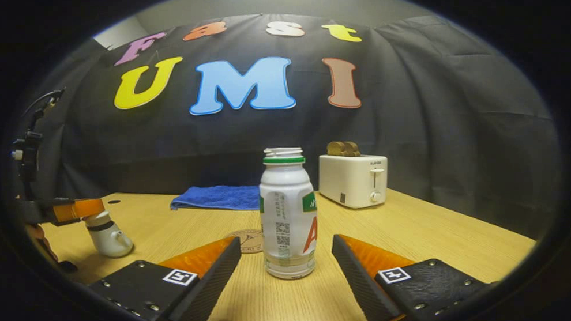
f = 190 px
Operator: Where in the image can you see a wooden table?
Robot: [434, 231]
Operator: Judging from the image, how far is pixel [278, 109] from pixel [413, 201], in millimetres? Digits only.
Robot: 526
